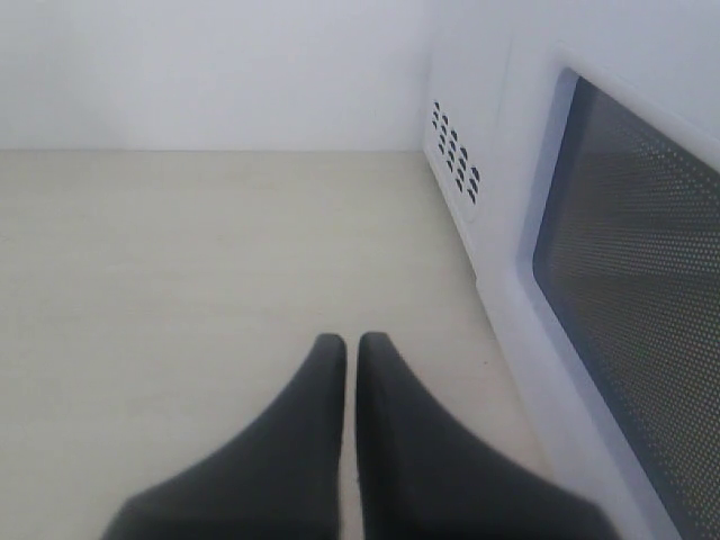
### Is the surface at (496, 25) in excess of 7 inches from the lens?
yep

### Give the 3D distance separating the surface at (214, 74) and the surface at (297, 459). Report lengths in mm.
Straight line: 588 millimeters.

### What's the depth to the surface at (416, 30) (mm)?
About 580 millimeters.

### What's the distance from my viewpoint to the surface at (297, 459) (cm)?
Approximately 6.7 centimeters.

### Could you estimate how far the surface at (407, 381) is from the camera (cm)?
The depth is 9.3 centimeters.

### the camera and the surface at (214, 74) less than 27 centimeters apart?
nope

